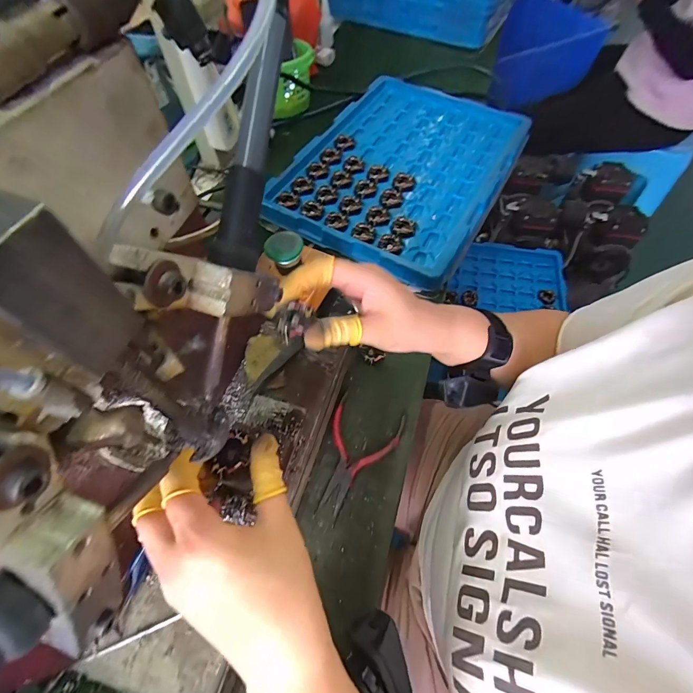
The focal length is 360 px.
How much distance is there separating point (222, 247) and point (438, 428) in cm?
40.9

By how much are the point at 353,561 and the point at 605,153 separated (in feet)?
4.348

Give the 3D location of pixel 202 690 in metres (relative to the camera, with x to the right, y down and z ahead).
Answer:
(-0.095, 0.226, 0.237)

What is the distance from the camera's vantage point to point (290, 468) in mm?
303

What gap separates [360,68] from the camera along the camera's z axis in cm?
93.7

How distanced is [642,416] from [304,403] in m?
0.245

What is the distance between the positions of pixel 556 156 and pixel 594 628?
4.192 feet

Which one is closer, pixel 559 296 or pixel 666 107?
pixel 559 296

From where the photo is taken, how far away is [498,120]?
1.858 ft

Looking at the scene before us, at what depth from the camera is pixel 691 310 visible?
0.214 meters

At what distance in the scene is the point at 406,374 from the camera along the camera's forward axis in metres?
0.388

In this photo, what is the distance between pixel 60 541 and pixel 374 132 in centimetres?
61.7

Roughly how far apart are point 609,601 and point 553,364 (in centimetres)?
16.0

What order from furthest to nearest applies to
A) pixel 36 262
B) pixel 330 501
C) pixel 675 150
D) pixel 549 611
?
pixel 675 150 → pixel 330 501 → pixel 549 611 → pixel 36 262

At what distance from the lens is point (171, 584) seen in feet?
0.607

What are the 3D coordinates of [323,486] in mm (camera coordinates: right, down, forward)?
(-22, 132, 340)

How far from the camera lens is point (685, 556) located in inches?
6.82

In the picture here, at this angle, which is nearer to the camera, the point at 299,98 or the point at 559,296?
the point at 299,98

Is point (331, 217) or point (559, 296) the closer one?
point (331, 217)

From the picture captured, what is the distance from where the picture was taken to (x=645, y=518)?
7.61 inches

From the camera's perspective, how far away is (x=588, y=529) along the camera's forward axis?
0.705 ft

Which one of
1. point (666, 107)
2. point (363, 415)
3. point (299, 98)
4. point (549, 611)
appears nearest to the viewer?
point (549, 611)

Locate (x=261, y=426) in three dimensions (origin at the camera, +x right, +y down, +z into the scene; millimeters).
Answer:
(-74, 70, 312)
